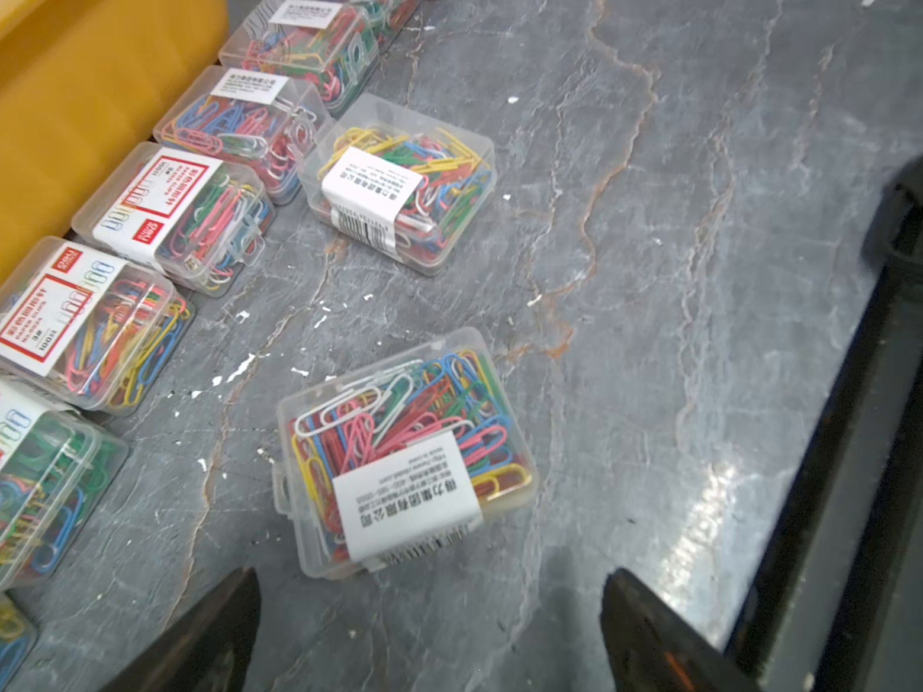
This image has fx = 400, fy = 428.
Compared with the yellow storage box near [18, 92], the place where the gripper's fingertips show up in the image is lower.
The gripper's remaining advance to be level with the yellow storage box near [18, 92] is 122 millimetres.
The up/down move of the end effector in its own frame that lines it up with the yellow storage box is 105 millimetres up.
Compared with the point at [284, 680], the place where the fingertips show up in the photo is higher.
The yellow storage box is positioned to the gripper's left.
